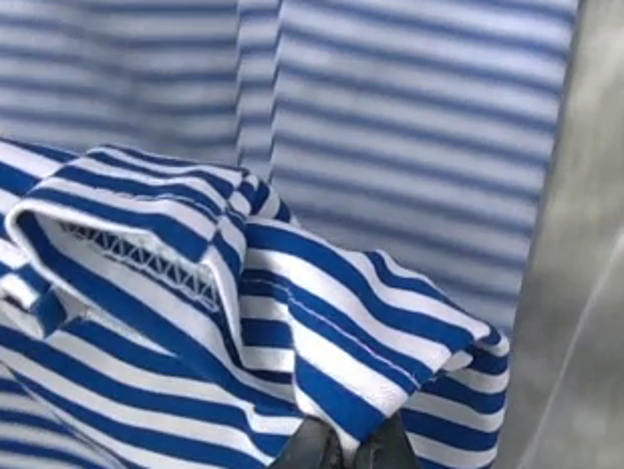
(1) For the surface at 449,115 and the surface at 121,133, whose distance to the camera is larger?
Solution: The surface at 121,133.
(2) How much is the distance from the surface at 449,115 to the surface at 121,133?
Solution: About 0.110 metres.
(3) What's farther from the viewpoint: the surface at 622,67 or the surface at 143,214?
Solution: The surface at 622,67.
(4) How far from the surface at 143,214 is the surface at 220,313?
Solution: About 0.024 metres.
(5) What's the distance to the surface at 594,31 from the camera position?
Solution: About 0.218 metres.
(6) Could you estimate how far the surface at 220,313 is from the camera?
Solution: About 0.158 metres.
